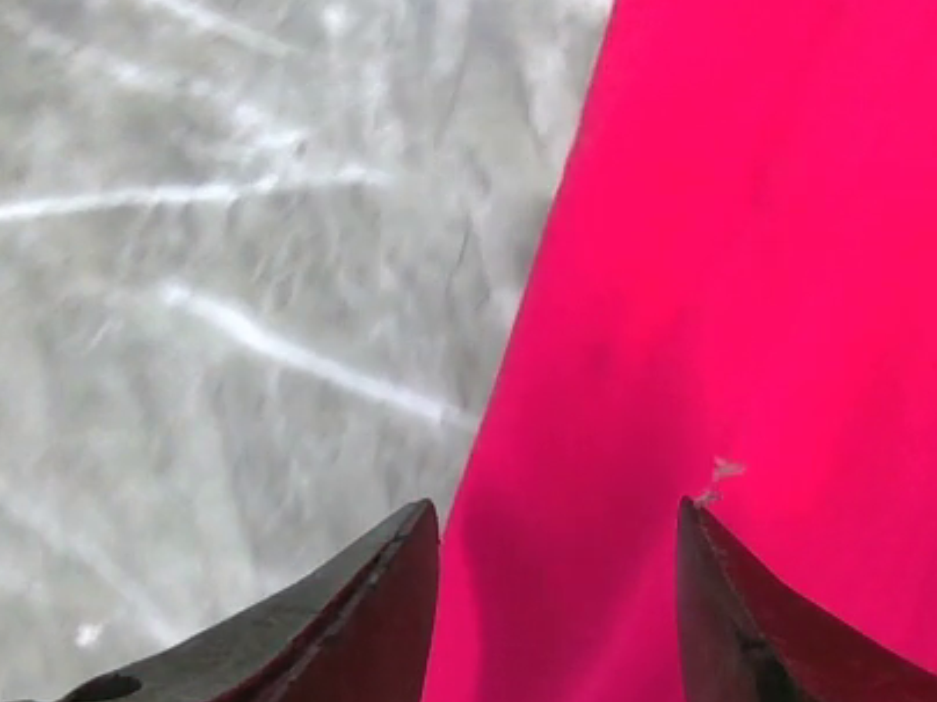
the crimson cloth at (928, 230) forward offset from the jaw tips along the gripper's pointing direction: 0.040 m
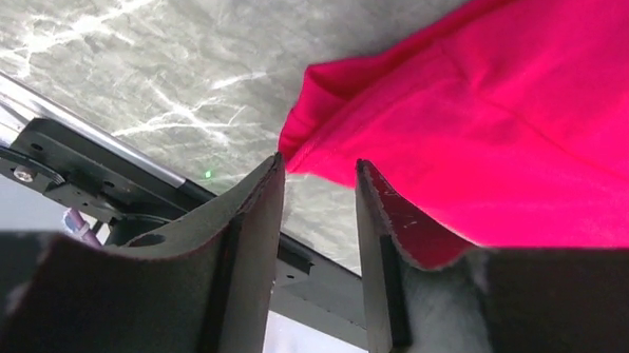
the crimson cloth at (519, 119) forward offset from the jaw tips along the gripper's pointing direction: 0.019 m
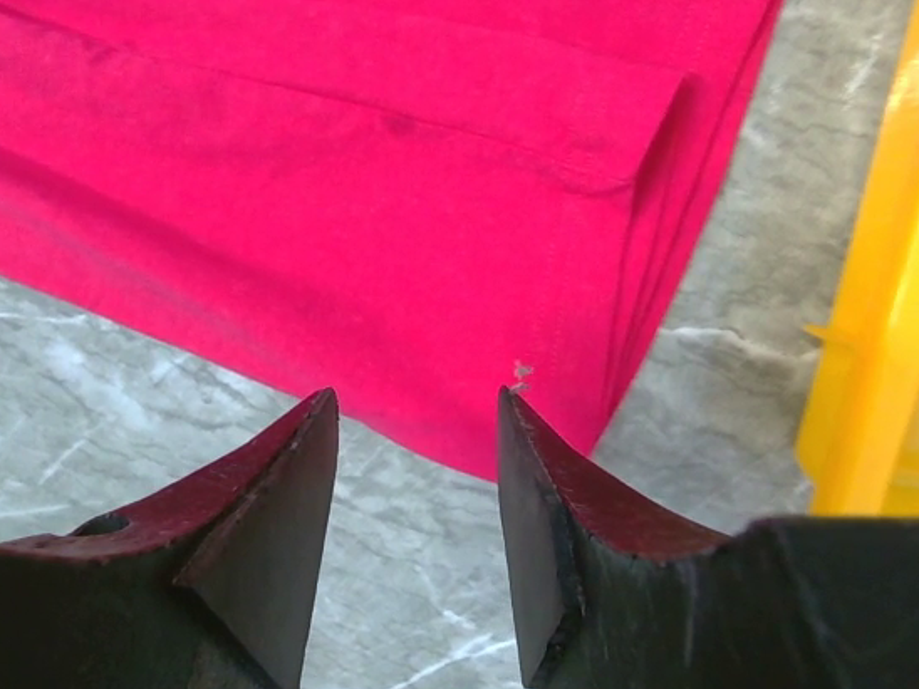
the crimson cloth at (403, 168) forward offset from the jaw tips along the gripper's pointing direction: 0.100 m
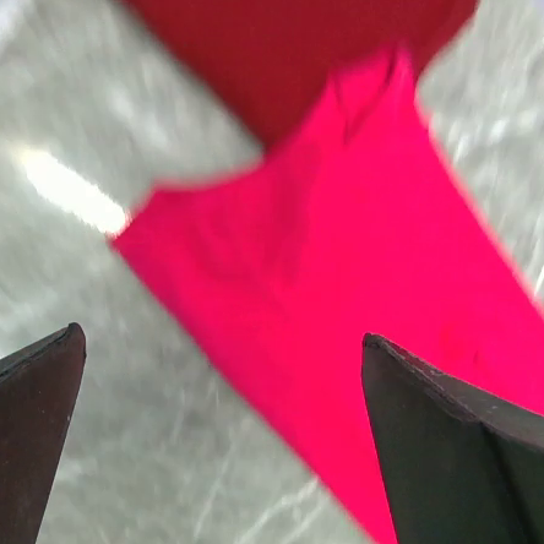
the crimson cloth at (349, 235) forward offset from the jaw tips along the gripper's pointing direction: 0.187 m
